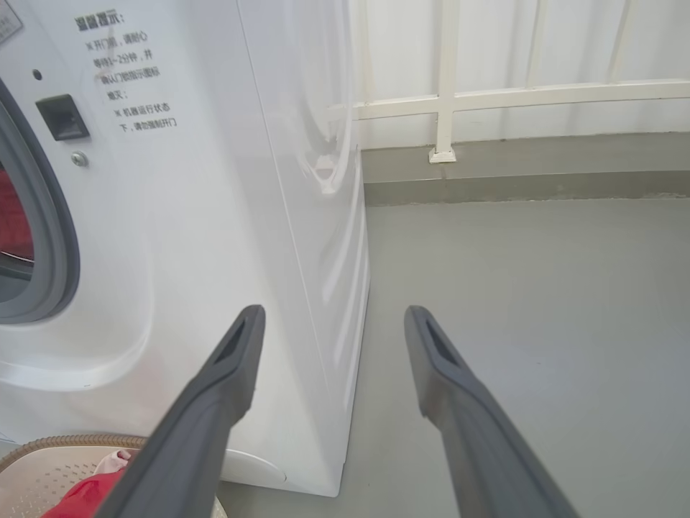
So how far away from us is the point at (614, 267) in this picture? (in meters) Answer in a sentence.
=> That's 0.670 metres.
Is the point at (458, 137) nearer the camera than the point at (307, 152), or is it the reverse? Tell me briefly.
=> The point at (307, 152), by the look of it.
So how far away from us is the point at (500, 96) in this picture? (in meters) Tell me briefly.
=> Depth: 0.832 metres.
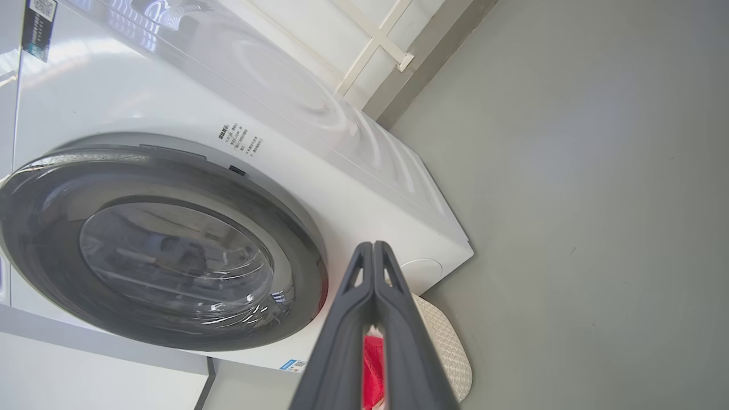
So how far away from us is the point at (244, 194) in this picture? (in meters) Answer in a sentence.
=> That's 0.333 metres.
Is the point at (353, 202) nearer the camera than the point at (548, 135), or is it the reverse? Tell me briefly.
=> The point at (353, 202), by the look of it.
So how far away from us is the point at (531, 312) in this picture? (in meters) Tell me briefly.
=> Depth: 0.408 metres.
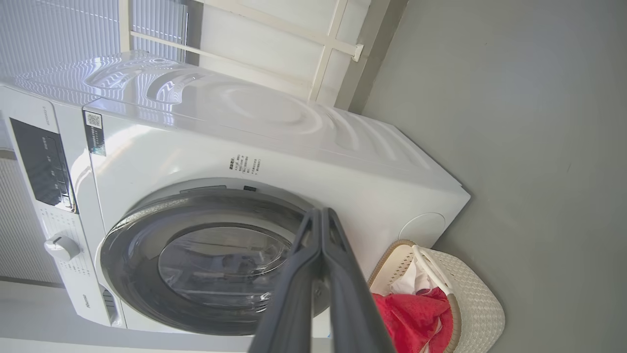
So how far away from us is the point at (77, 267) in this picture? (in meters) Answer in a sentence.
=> That's 0.463 metres.
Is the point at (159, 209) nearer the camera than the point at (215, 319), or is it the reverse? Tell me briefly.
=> The point at (159, 209), by the look of it.
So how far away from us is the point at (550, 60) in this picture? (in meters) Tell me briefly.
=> Depth: 0.381 metres.
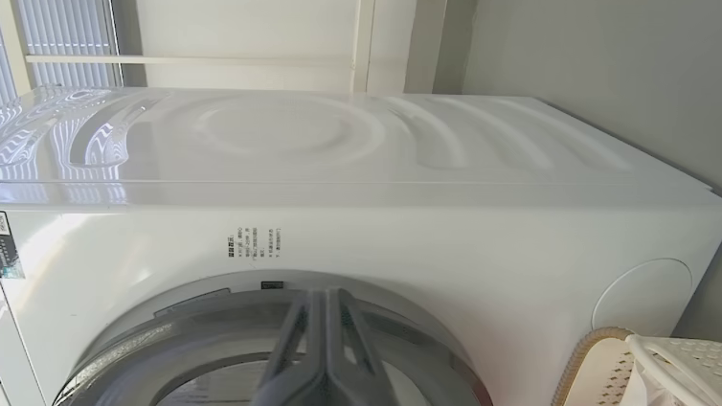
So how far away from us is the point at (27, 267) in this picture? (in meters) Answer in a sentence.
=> That's 0.367 metres.
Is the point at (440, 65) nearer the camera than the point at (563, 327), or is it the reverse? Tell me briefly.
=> The point at (563, 327), by the look of it.
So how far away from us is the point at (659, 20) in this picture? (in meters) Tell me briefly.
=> Depth: 0.562 metres.
